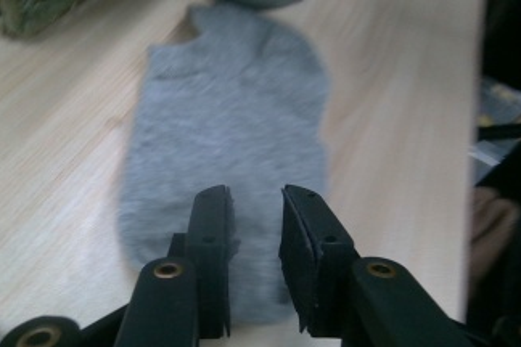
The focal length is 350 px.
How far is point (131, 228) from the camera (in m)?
0.101
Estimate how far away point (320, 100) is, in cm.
16.4
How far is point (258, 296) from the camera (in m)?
0.097
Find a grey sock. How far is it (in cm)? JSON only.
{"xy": [235, 92], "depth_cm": 14.7}
